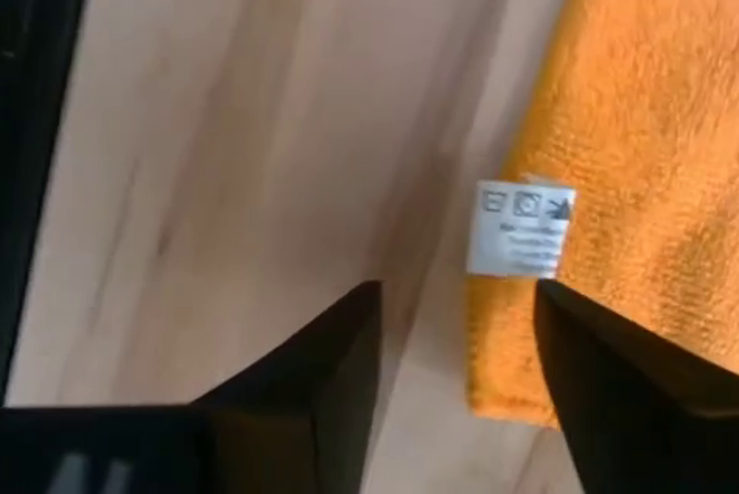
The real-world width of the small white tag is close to two centimetres.
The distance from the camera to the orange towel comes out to eleven centimetres.
